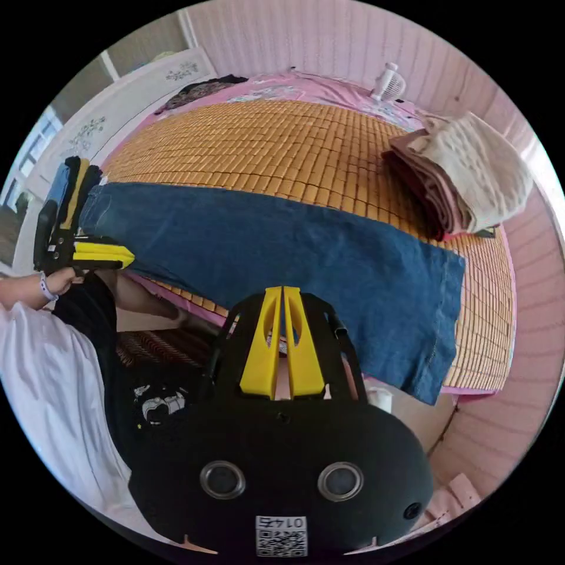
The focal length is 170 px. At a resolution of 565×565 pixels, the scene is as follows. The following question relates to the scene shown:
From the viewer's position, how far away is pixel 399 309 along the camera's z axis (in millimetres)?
208

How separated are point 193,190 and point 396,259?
1.266 feet

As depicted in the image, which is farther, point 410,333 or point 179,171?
point 179,171

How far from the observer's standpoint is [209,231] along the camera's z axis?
0.235 metres

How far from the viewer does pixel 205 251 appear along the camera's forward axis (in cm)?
22.7

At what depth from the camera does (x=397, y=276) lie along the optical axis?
0.219 m

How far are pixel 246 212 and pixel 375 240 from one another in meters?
0.208

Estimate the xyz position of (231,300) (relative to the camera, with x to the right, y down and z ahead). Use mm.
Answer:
(-72, 16, 215)

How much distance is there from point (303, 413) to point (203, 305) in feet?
0.769

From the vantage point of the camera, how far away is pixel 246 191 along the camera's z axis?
27.7 centimetres

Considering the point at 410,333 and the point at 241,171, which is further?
the point at 241,171

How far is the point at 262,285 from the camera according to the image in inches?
8.61

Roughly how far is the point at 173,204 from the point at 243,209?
0.156 m

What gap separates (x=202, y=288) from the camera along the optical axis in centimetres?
21.9

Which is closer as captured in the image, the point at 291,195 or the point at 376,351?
the point at 376,351

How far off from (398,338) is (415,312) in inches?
1.91

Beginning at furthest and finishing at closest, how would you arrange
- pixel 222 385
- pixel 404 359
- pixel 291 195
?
pixel 291 195 > pixel 404 359 > pixel 222 385

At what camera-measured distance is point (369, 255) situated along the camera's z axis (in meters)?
0.227

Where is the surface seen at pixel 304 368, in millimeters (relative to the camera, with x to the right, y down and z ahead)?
(8, 34, 65)

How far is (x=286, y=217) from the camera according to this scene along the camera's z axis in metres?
0.242

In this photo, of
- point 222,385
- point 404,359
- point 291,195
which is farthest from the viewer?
point 291,195

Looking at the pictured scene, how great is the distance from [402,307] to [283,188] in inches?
11.12

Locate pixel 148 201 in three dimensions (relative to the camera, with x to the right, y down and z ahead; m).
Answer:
(-0.306, -0.193, 0.263)
